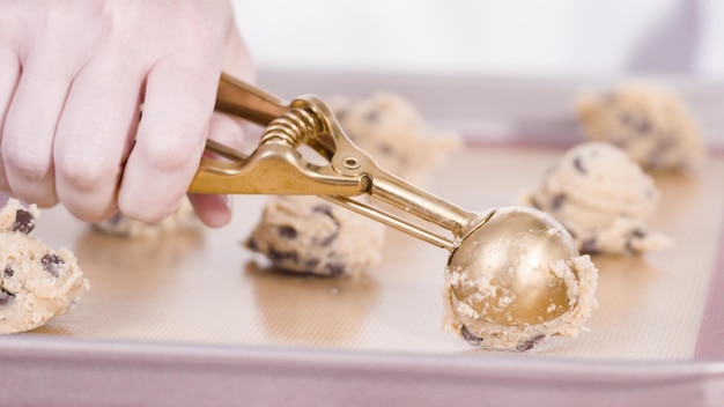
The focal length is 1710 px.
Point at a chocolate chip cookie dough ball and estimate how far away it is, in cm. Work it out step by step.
Position in the image: (600, 200)
Edges: (552, 167), (666, 245)
Span in pixels = √((666 − 552)² + (245 − 167)²) = 138 px
Physical span ≈ 4.8 cm
Distance from the camera = focal length × physical span / span in pixels = 1710 × 4.8 / 138 = 59.5 cm
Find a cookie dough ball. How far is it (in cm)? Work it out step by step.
Position in the image: (500, 306)
Edges: (444, 318), (595, 298)
Span in pixels = √((595 − 444)² + (318 − 298)²) = 152 px
Physical span ≈ 4.2 cm
Distance from the camera = focal length × physical span / span in pixels = 1710 × 4.2 / 152 = 47.2 cm
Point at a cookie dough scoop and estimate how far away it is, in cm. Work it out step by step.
Position in the image: (485, 245)
Edges: (218, 106), (589, 315)
Span in pixels = √((589 − 218)² + (315 − 106)²) = 426 px
Physical span ≈ 11.9 cm
Distance from the camera = focal length × physical span / span in pixels = 1710 × 11.9 / 426 = 47.8 cm
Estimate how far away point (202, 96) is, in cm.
48.4
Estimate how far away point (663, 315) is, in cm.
51.5
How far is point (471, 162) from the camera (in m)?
0.72
